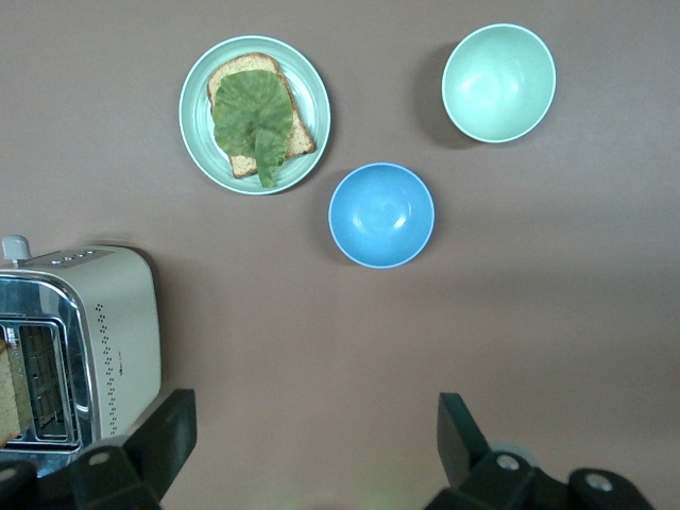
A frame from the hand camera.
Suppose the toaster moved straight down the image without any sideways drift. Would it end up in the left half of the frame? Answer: yes
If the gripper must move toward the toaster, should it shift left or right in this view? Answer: left
